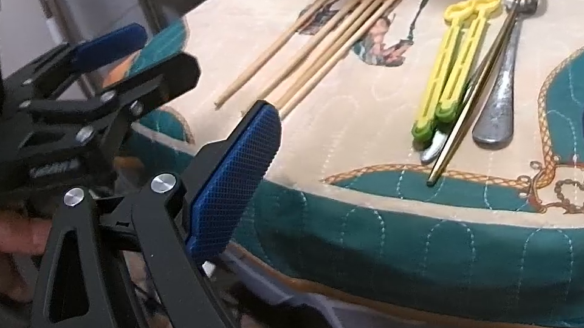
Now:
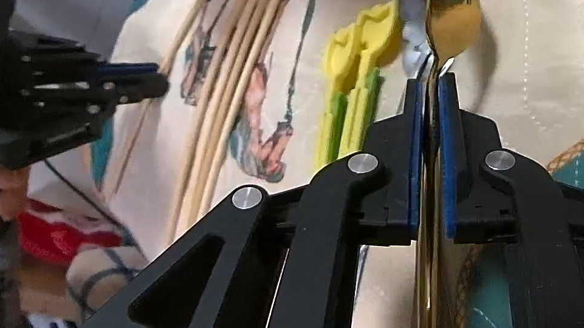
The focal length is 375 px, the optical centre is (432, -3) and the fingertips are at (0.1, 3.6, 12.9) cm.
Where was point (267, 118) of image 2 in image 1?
[390, 38]
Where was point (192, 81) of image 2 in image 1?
[309, 25]
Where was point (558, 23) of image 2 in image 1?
[576, 6]
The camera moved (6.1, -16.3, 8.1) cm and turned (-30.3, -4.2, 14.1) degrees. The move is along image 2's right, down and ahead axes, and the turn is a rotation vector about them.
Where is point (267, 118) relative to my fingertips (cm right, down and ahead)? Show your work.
Match in image 1: (390, 38)
Lens distortion: noticeable, but triangulation still works here
Without the rotation = (390, 38) rotated by (30.3, 4.2, -14.1) degrees = (402, -161)
Shift in y = -161 − 118 = -279 px
Pixels from centre = -161 − (-3) = -158 px
Depth = (focal length × move down − pixels from centre × move ahead) ÷ shift = (375 × (-16.3) − (-158) × 8.1) ÷ (-279) = (-6112.5 − (-1279.8)) ÷ (-279) = -4832.7 ÷ (-279) = 17.3 cm
Right of the camera ≈ -8.5 cm
Down from the camera ≈ 6.2 cm
Offset = (right, down, depth) − fingertips = (-8.5, 6.2, 17.3) − (0.1, 3.6, 12.9) = (-8.6, 2.6, 4.4) cm
Is that point where the fingertips would close? no
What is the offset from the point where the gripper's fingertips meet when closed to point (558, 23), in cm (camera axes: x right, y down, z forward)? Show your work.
Match in image 1: (576, 6)
Lens distortion: small
Without the rotation = (576, 6) rotated by (30.3, 4.2, -14.1) degrees = (607, -263)
Shift in y = -263 − 23 = -286 px
Pixels from centre = -263 − (-3) = -260 px
Depth = (focal length × move down − pixels from centre × move ahead) ÷ shift = (375 × (-16.3) − (-260) × 8.1) ÷ (-286) = (-6112.5 − (-2106)) ÷ (-286) = -4006.5 ÷ (-286) = 14.0 cm
Right of the camera ≈ 4.9 cm
Down from the camera ≈ 1.0 cm
Offset = (right, down, depth) − fingertips = (4.9, 1.0, 14.0) − (0.1, 3.6, 12.9) = (4.8, -2.6, 1.1) cm
Is that point where the fingertips would close? no
